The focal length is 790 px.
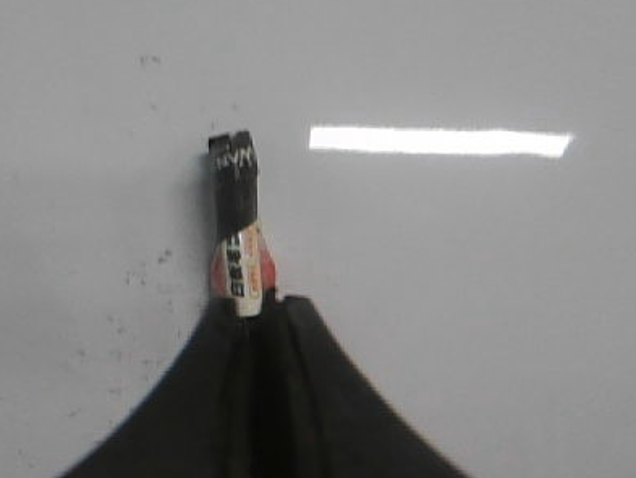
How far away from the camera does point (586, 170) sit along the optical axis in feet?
1.233

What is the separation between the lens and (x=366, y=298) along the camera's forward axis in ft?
1.230

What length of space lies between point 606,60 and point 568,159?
4.8 cm

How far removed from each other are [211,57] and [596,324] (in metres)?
0.217

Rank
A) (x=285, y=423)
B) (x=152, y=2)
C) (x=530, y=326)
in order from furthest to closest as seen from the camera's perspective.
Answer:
(x=530, y=326) > (x=152, y=2) > (x=285, y=423)

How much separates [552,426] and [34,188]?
26.3 cm

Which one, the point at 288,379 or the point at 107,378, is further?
the point at 107,378

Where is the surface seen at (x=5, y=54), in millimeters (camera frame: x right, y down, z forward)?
(-142, -83, 348)

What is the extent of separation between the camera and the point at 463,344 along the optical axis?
0.381 meters

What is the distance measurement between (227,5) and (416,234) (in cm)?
13.7

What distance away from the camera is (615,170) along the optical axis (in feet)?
1.236

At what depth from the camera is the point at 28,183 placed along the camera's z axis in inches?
13.98

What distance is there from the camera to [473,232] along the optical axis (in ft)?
1.231

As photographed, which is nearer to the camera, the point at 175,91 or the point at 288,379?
the point at 288,379

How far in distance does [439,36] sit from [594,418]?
19.1 centimetres

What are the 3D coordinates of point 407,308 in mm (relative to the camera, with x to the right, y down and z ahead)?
(41, 32, 377)

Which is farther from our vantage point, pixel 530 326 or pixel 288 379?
pixel 530 326

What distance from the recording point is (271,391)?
107mm

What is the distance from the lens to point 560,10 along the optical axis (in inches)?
14.40

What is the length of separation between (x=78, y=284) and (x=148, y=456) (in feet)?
0.983

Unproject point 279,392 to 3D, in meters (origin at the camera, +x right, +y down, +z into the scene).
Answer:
(-0.005, 0.019, 0.103)

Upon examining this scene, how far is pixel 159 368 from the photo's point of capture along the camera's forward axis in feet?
1.210

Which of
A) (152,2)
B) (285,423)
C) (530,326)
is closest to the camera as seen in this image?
(285,423)
